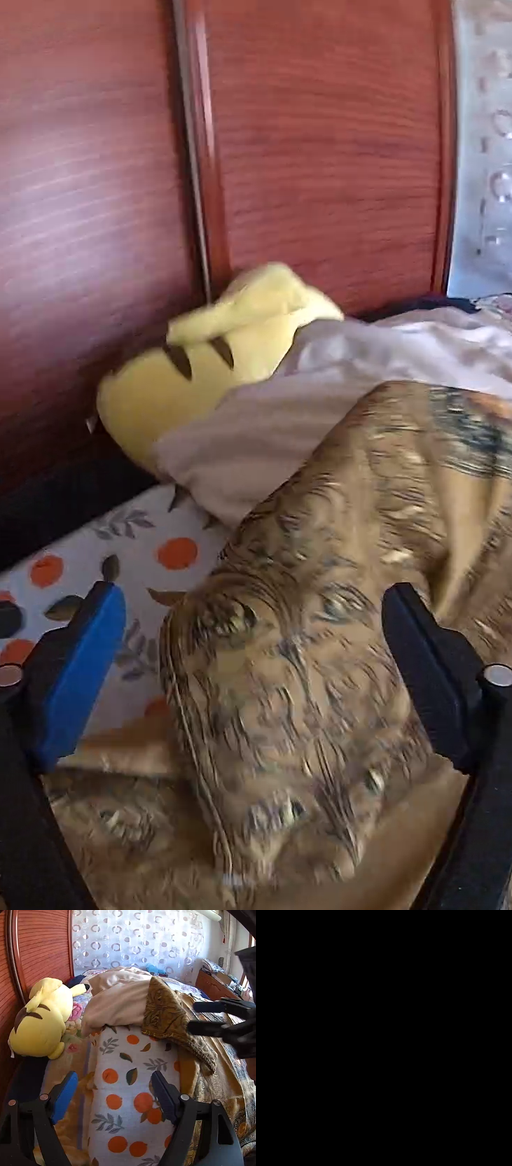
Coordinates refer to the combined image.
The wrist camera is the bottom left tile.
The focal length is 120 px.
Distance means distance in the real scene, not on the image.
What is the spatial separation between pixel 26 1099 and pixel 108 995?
402 mm

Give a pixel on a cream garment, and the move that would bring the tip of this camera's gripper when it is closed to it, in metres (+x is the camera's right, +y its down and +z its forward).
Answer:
[117,1002], offset (-0.003, -0.101, 0.080)

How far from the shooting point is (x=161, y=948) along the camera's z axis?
1518 mm

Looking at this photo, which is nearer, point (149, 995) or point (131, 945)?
point (149, 995)

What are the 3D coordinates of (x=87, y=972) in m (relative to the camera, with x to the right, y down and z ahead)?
(-0.406, -0.695, 1.099)

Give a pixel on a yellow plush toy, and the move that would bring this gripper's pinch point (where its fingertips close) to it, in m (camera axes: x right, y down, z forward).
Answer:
[42,1020], offset (-0.259, -0.099, 0.194)

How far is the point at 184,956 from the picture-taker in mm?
1545

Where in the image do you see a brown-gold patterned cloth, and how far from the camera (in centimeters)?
(166, 1012), 18.4 centimeters

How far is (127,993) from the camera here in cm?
22.2

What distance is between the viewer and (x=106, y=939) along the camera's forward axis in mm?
1377

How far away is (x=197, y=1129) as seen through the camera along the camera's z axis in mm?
100

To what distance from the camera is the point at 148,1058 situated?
17.4 centimetres

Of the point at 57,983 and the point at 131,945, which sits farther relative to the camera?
the point at 131,945

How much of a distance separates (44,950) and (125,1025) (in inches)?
28.75

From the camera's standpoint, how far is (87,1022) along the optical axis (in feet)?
0.667

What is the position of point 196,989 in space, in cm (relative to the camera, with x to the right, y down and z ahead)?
(92.1, -63.2, 132.2)

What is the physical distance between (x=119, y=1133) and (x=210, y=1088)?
147mm

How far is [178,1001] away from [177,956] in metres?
2.055

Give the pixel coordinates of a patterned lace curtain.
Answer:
(137, 939)

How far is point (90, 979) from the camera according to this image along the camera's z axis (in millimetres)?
274

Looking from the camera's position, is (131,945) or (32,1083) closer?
(32,1083)
